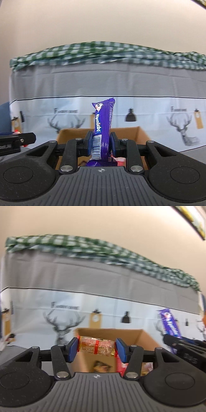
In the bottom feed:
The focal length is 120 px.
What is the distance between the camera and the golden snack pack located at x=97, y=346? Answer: Along the camera's viewing axis, the golden snack pack located at x=97, y=346 is 13.2 cm out.
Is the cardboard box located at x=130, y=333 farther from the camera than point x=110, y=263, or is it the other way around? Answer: Of the cardboard box located at x=130, y=333 and point x=110, y=263, the camera is farther from point x=110, y=263.
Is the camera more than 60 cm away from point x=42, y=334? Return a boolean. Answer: false
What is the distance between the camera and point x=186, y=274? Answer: Seen from the camera, point x=186, y=274 lies at a depth of 85.9 cm.
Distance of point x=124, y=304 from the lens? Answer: By my estimate, point x=124, y=304 is 61.7 cm from the camera.
